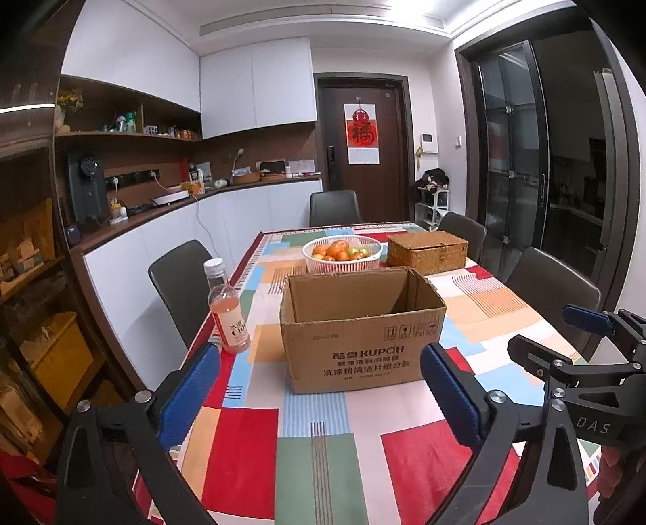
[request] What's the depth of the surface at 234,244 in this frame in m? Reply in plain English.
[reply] In camera coordinates, the surface at 234,244 has a depth of 2.21 meters.
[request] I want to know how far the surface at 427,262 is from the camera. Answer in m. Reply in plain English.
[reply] The depth of the surface at 427,262 is 0.71 meters.
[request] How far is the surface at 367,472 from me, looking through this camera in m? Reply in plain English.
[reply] The camera sees the surface at 367,472 at a depth of 0.24 meters.
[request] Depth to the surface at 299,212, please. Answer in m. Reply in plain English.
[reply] The surface at 299,212 sits 2.13 meters from the camera.
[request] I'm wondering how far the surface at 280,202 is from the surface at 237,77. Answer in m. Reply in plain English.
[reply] From the surface at 237,77 to the surface at 280,202 it is 1.25 meters.
